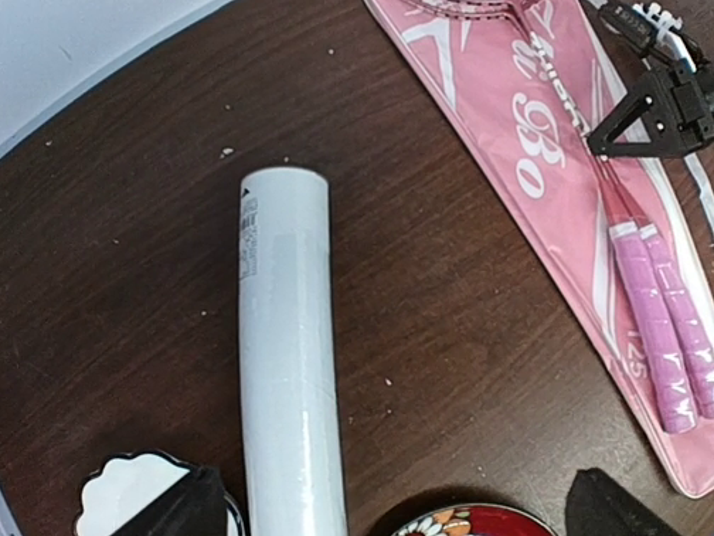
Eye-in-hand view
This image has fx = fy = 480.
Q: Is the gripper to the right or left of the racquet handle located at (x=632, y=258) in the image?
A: Left
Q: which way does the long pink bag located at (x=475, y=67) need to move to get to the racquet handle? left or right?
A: Right
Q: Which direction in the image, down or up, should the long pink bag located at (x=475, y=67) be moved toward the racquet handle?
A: Down
